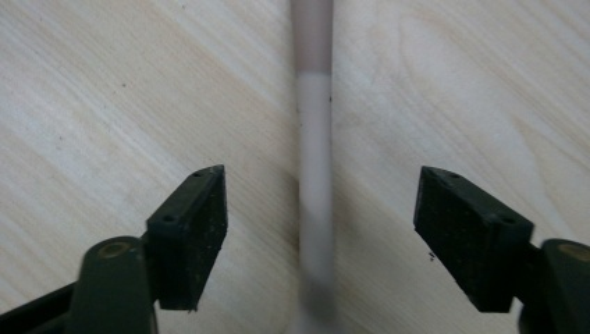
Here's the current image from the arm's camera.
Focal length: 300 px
The distance between the lens and the point at (242, 66) is 5 inches.
The estimated depth of the slim stick near (315, 167) from the camera is 5 inches.
Going straight from the point at (182, 49) to the point at (354, 162) covers 4 inches.
From the viewpoint of this photo, the point at (285, 269) is 5 inches away.
From where the picture was taken, the point at (354, 162) is about 5 inches away.
From the lens, the point at (541, 56) is about 5 inches away.
The distance from the point at (541, 56) to the slim stick near (315, 167) is 5 inches.
Straight-line distance, the point at (439, 109) to the point at (106, 120): 6 inches.
